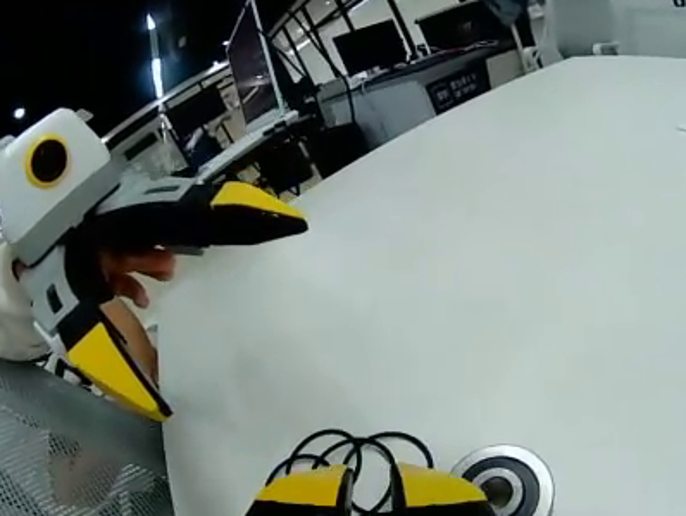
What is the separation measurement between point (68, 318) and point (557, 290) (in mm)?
255

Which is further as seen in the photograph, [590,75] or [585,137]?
[590,75]

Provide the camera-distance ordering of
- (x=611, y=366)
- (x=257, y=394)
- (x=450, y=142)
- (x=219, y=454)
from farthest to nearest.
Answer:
(x=450, y=142) → (x=257, y=394) → (x=219, y=454) → (x=611, y=366)

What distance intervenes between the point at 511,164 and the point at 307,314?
0.845 ft

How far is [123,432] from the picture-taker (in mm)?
223

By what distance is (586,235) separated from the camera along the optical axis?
0.689 feet

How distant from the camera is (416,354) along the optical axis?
0.649 feet

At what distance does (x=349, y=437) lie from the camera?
17.0cm

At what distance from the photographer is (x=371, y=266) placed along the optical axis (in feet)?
0.982

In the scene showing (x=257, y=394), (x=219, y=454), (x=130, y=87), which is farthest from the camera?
(x=130, y=87)

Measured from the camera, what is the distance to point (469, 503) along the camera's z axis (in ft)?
0.235

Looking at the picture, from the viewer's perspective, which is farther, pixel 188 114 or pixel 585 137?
pixel 188 114

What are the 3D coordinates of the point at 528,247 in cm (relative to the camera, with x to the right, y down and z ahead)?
(12.7, -0.9, 22.9)

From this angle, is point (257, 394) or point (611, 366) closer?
point (611, 366)

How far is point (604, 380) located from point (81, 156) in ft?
0.943

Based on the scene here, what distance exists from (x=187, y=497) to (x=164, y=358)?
0.192 meters

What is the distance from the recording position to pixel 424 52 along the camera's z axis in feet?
8.399

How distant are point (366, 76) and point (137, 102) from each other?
4.105 meters

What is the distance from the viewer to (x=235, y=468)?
181 mm

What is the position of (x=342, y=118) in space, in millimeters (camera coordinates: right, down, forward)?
(-13, -1054, 2620)

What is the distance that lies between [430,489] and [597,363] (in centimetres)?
11.2

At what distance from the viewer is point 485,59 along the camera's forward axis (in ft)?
6.207

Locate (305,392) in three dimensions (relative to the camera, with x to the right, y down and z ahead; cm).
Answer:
(-2.3, 8.1, 21.1)
